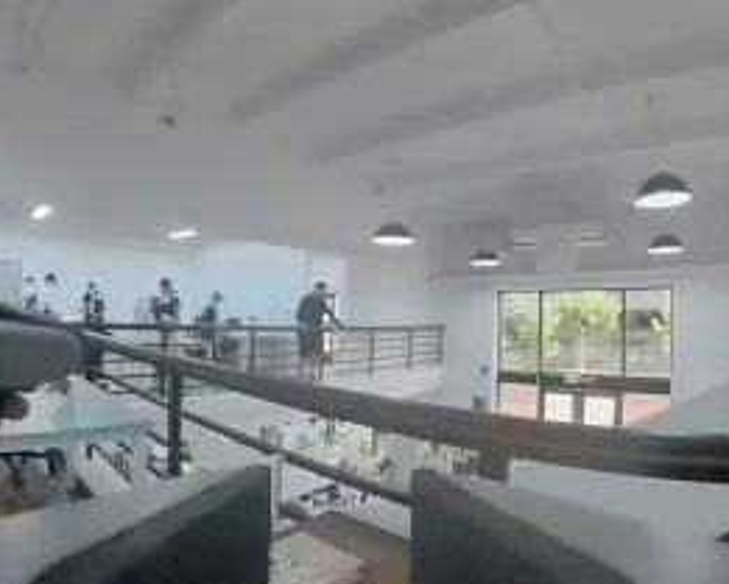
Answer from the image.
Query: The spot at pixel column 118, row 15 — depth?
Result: 10.1 feet
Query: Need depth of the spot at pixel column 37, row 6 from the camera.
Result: 7.9 feet
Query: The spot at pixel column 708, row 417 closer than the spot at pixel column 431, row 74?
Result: Yes
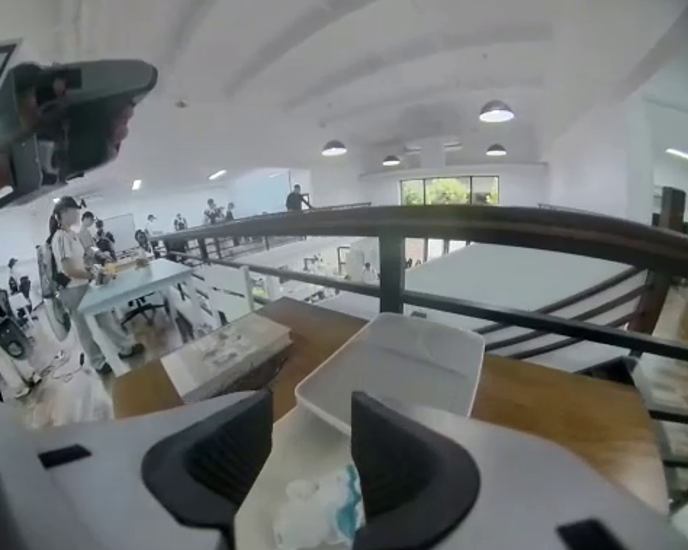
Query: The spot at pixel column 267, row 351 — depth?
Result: 1.6 feet
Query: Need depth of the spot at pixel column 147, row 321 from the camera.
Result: 7.4 feet
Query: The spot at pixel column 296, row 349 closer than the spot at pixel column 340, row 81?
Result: Yes
